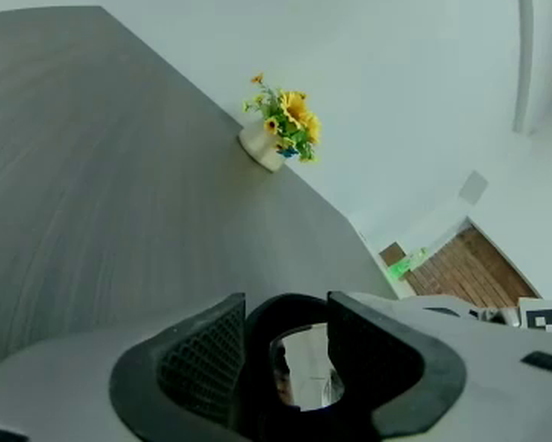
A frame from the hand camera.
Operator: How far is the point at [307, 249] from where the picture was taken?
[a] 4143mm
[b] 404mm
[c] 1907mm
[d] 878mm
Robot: b
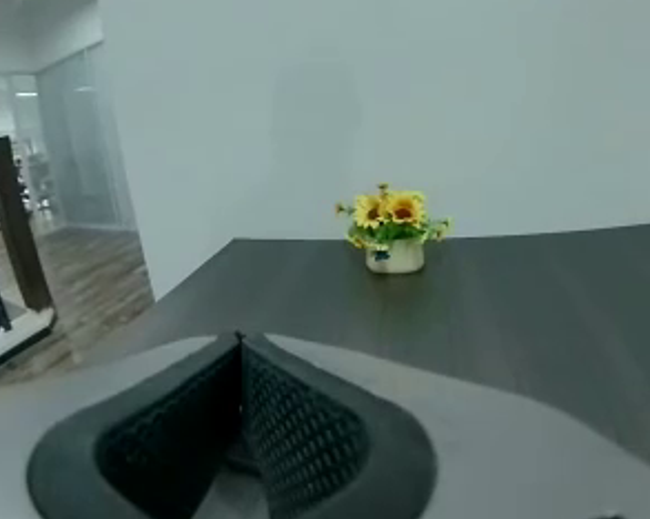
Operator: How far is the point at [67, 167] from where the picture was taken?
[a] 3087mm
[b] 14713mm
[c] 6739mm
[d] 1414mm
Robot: a
